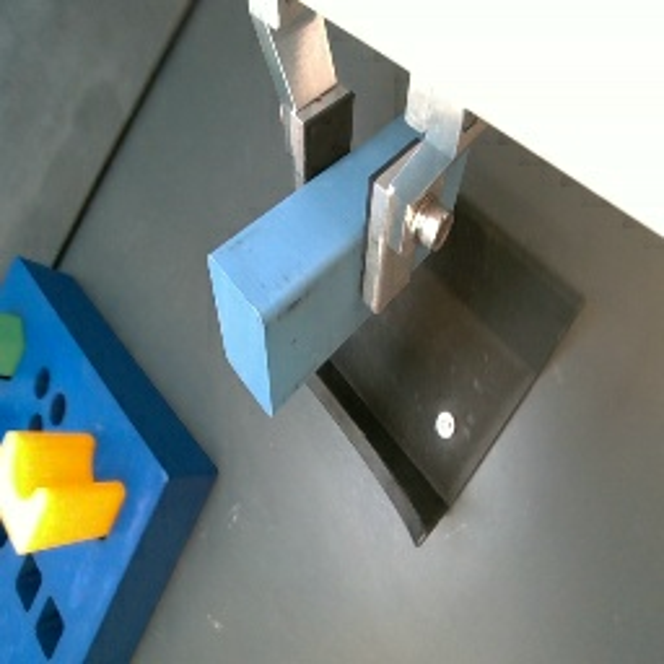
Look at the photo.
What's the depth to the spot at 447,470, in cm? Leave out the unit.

22

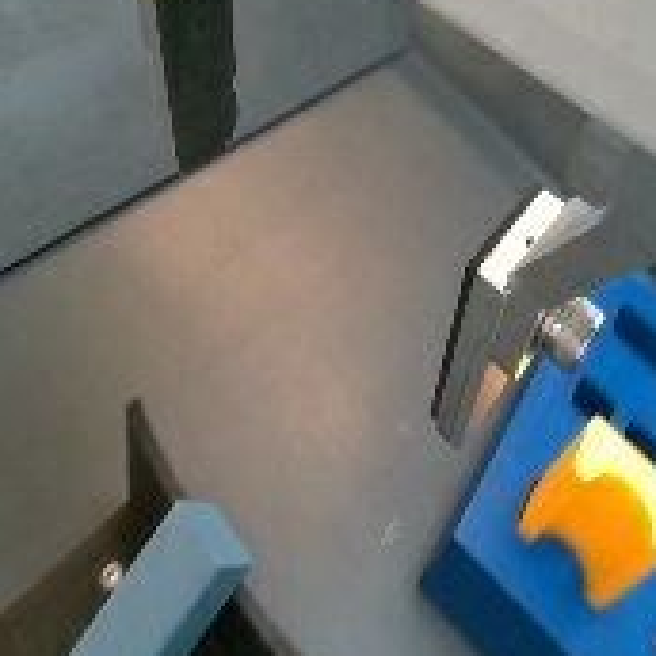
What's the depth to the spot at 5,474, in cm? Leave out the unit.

29

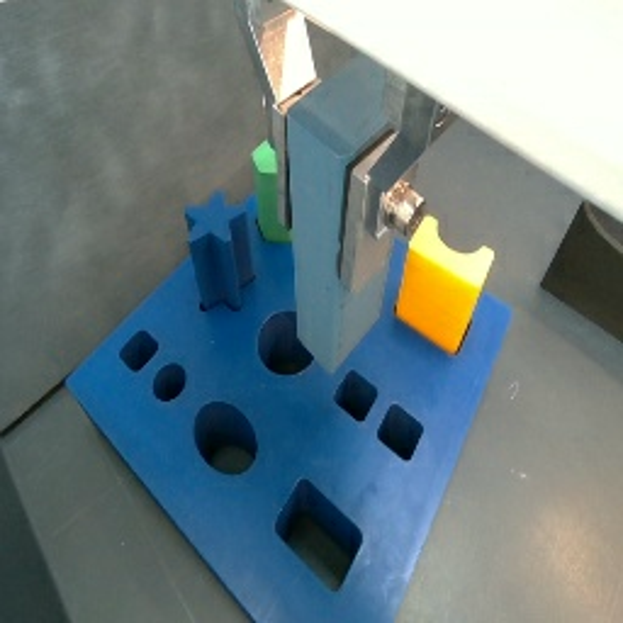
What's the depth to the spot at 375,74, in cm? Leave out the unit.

13

